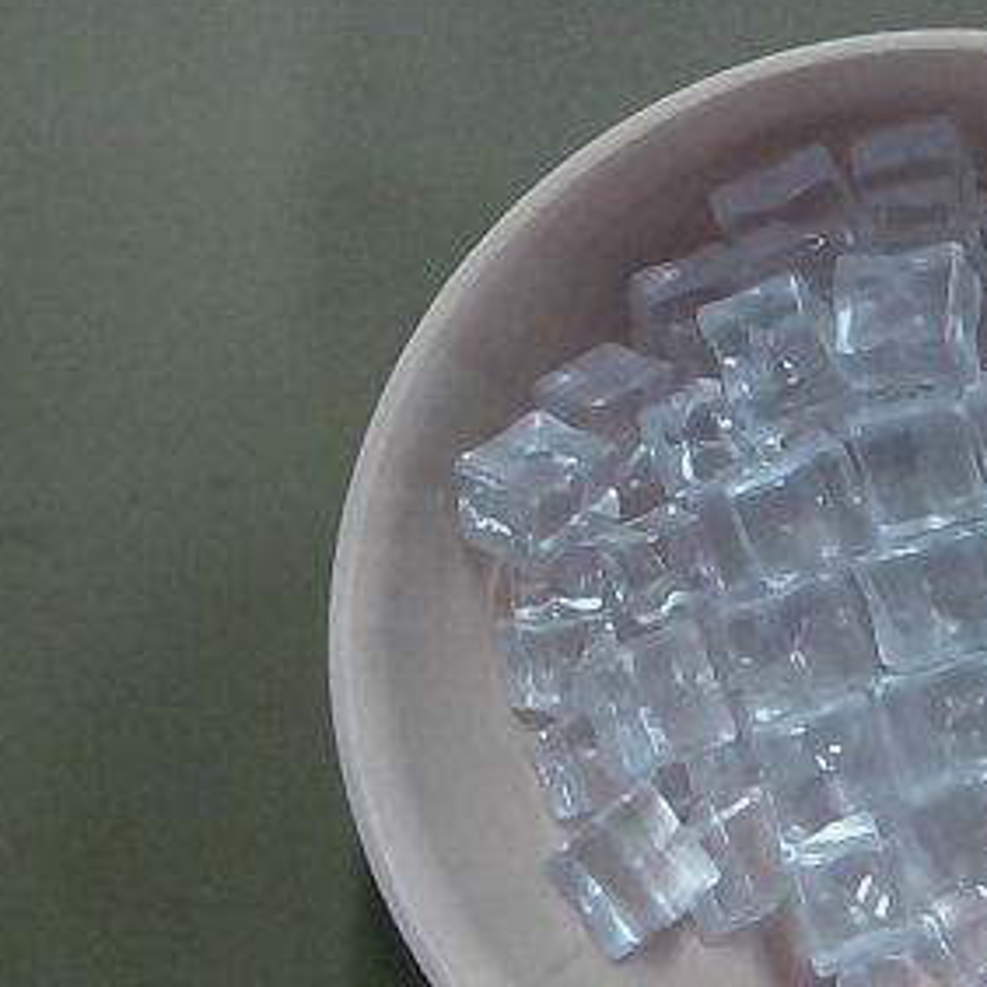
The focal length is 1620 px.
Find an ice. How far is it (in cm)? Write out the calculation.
Location: (628, 869)
Edge pixels: (576, 909), (687, 830)
Size in pixels = √((687 - 576)² + (909 - 830)²) = 136 px
Actual size ≈ 2.6 cm
Depth = focal length · actual size / size in pixels = 1620 · 2.6 / 136 = 31.0 cm
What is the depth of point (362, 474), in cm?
26.9
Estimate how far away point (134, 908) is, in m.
0.366
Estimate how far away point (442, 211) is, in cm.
36.7
